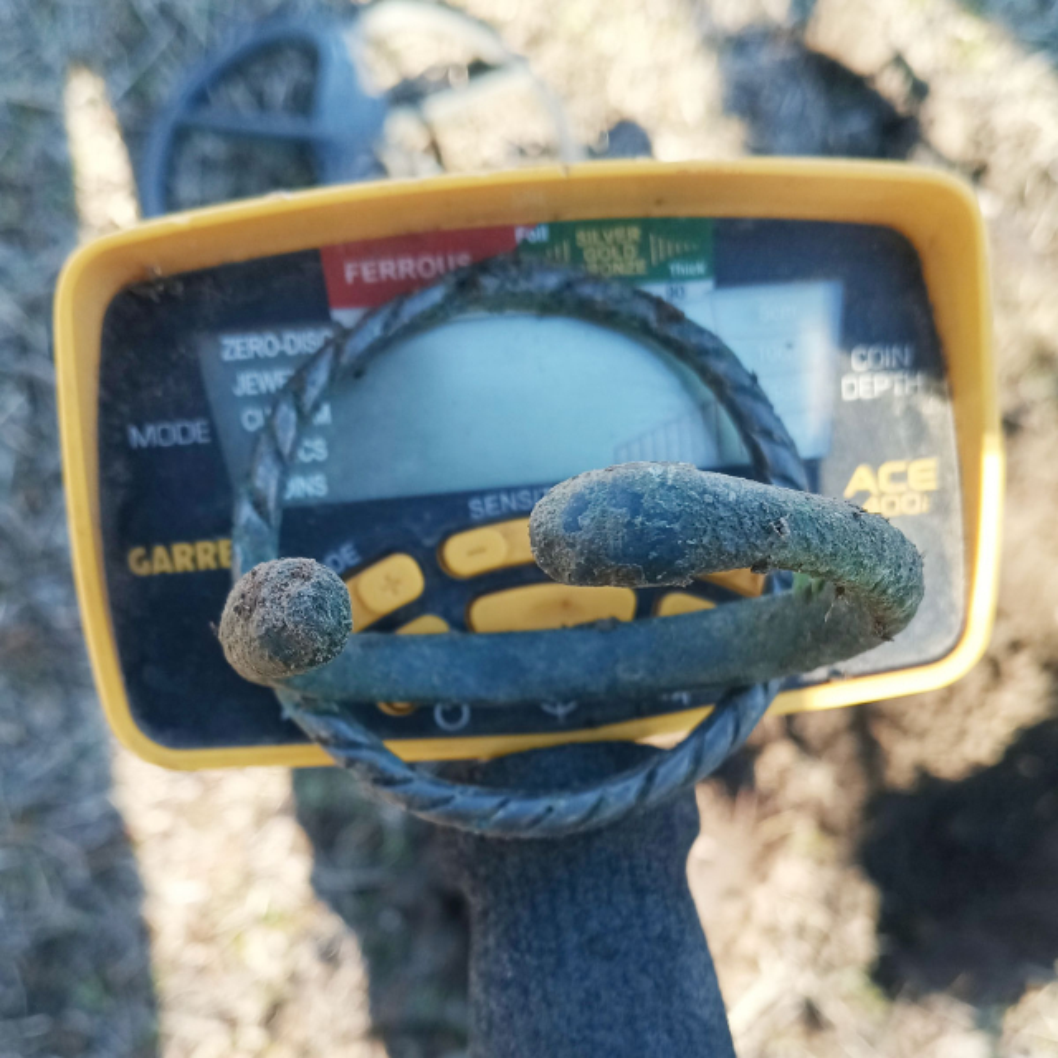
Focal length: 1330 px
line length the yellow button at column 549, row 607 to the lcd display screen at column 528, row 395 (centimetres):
3.2
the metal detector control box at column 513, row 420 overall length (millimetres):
139
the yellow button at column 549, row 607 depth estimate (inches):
7.9
